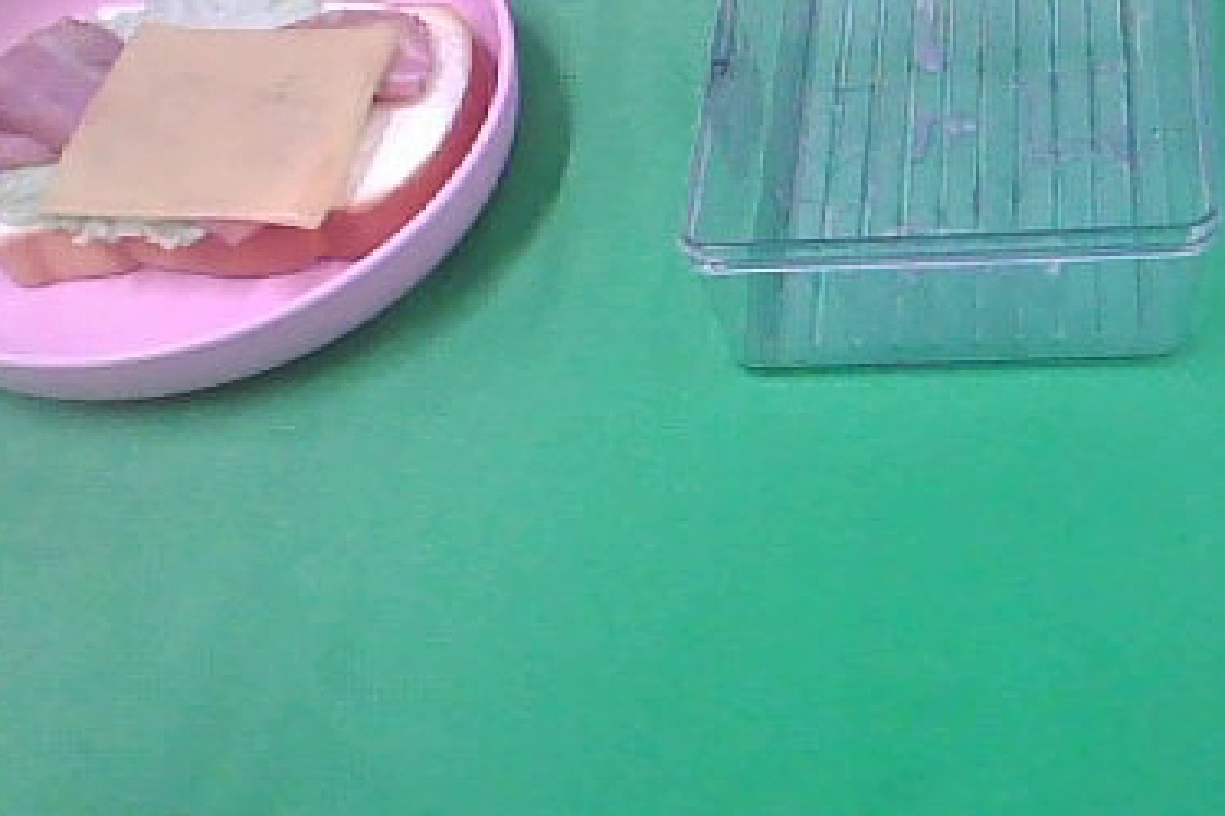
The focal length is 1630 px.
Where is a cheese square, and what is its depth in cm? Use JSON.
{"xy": [207, 122], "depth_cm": 47.8}
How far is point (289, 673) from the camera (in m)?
0.403
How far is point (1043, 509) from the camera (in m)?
0.406
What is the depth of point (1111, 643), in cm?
38.2
